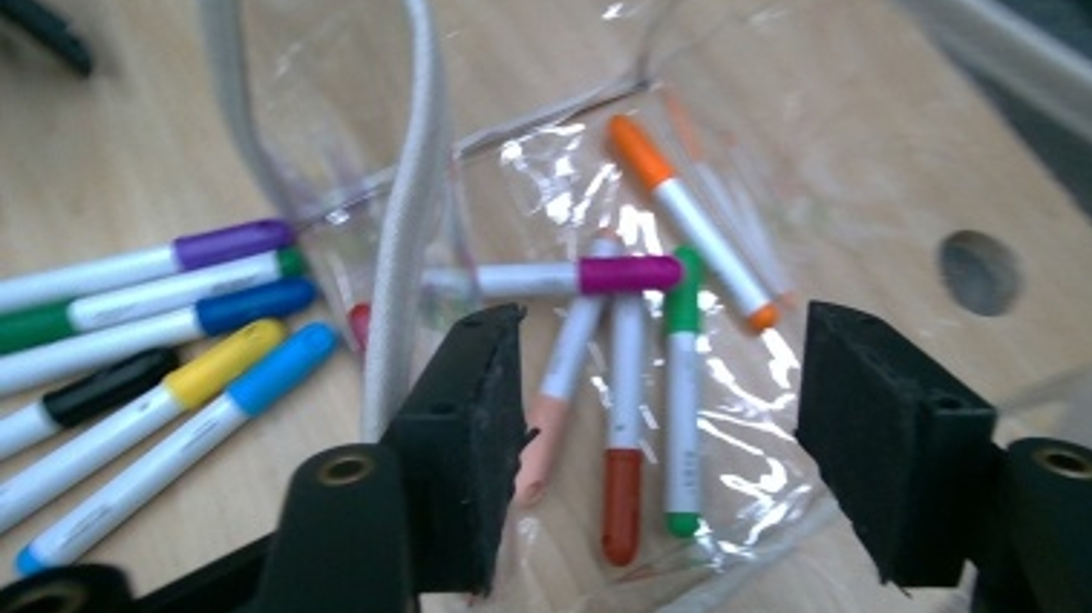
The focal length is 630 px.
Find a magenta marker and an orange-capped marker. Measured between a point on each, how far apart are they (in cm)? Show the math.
Magenta marker: at (208, 248), depth ~ 27.2 cm
Orange-capped marker: at (635, 145), depth ~ 32.0 cm
Gap across the image ~ 19.7 cm
Depth gap = 32.0 - 27.2 = 4.8 cm
Distance = sqrt(gap across the image**2 + depth gap**2) = sqrt(19.7**2 + 4.8**2) = 20.3 cm
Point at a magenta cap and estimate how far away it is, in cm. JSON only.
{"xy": [609, 274], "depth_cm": 28.1}
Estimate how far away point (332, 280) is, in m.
0.29
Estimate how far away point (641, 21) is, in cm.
36.9
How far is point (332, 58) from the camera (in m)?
0.33
